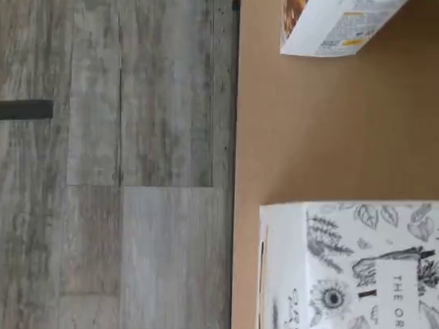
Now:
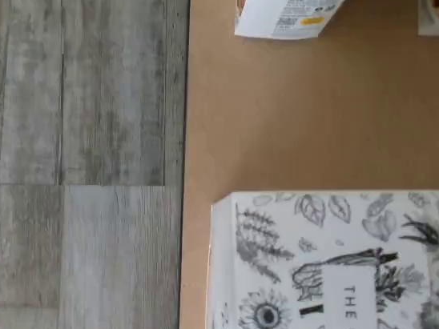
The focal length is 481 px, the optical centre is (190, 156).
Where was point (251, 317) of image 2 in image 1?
[319, 299]
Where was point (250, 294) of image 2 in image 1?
[319, 281]
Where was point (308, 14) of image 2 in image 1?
[350, 37]
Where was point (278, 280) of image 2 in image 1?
[341, 271]
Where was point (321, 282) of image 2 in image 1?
[375, 273]
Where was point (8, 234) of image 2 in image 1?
[74, 230]
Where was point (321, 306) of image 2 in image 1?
[375, 290]
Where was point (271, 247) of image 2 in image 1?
[336, 245]
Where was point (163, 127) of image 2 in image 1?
[211, 134]
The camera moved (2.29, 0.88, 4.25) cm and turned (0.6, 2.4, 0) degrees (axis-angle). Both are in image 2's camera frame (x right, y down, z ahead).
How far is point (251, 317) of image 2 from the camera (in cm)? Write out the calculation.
Match in image 1: (319, 299)
Lens distortion: small
With the camera's turn undone = (319, 299) rotated by (-0.6, -2.4, 0) degrees = (298, 303)
Parallax in x = 298 - 251 = 47 px
Pixels from centre = 298 - 190 = 108 px
Depth = (focal length × move right - pixels from centre × move ahead) / parallax = (481 × 2.29 - 108 × 4.25) / 47 = (1101.49 - 459) / 47 = 642.49 / 47 = 13.7 cm
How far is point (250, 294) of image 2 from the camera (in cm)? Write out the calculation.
Match in image 1: (319, 281)
Lens distortion: small
With the camera's turn undone = (319, 281) rotated by (-0.6, -2.4, 0) degrees = (298, 285)
Parallax in x = 298 - 250 = 48 px
Pixels from centre = 298 - 190 = 108 px
Depth = (focal length × move right - pixels from centre × move ahead) / parallax = (481 × 2.29 - 108 × 4.25) / 48 = (1101.49 - 459) / 48 = 642.49 / 48 = 13.4 cm
